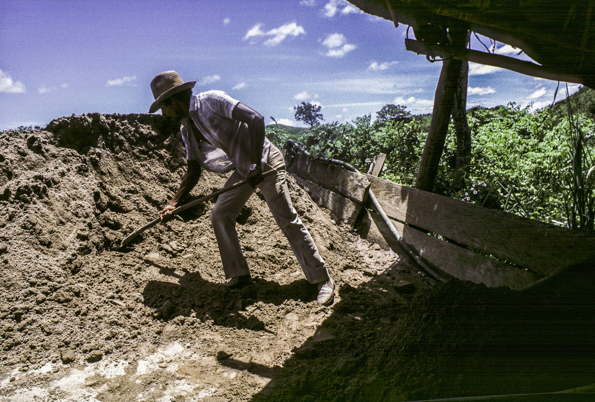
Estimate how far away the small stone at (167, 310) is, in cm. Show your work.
Endpoints: (168, 300), (167, 318)
Physical size ≈ 15.3 cm
Apparent size = √((168 - 167)² + (318 - 300)²) = 18 px
Focal length ≈ 360 px
Depth = focal length × physical size / apparent size = 360 × 15.3 / 18 = 306.0 cm
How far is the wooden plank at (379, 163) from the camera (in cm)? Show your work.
Endpoints: (382, 153), (374, 176)
Physical size ≈ 33.6 cm
Apparent size = √((382 - 374)² + (176 - 153)²) = 24 px
Depth = focal length × physical size / apparent size = 360 × 33.6 / 24 = 504.0 cm
